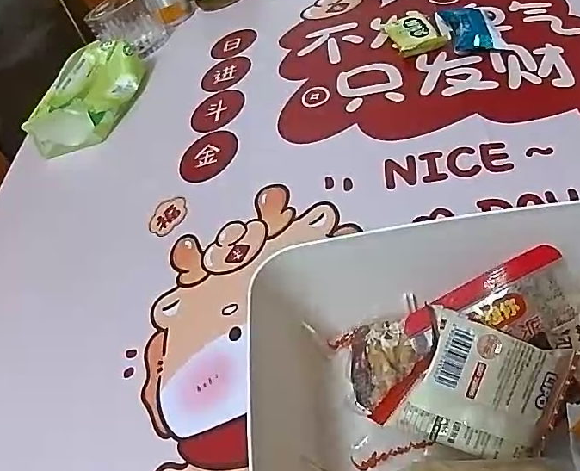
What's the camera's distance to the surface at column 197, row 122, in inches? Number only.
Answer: 19.8
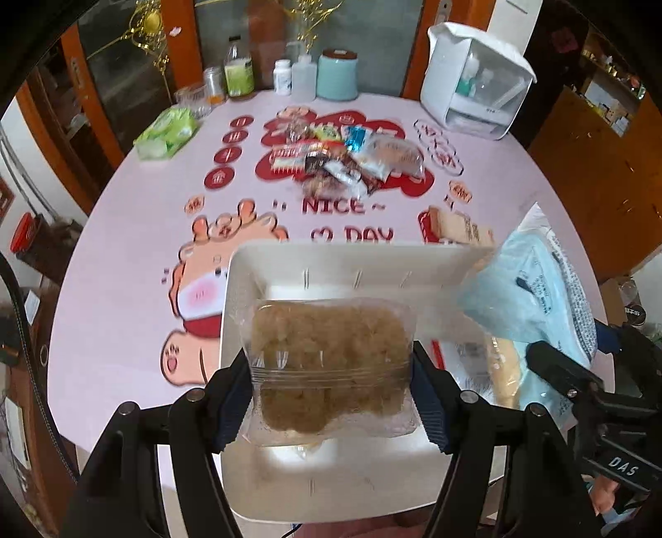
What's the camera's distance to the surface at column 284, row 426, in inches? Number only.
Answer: 3.4
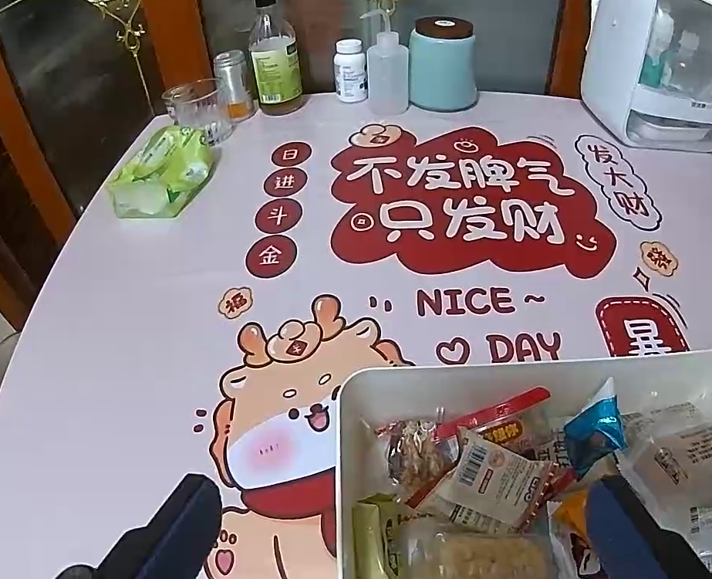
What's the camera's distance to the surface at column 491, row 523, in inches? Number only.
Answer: 10.5
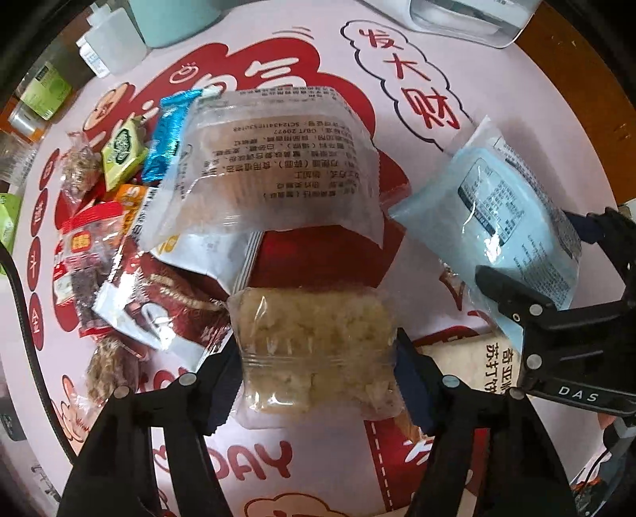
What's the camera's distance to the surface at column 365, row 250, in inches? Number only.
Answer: 5.2
